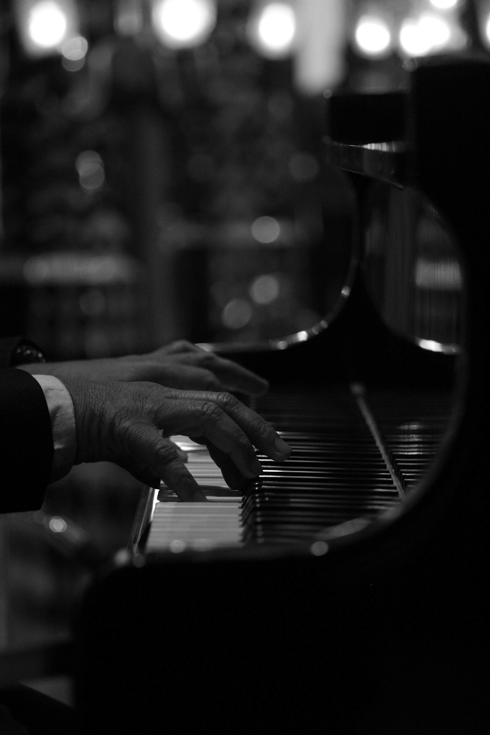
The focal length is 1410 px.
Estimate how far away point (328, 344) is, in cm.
157.3
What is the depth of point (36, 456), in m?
1.12
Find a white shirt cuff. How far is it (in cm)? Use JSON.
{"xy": [60, 424], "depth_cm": 112.9}
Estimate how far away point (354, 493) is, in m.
1.13
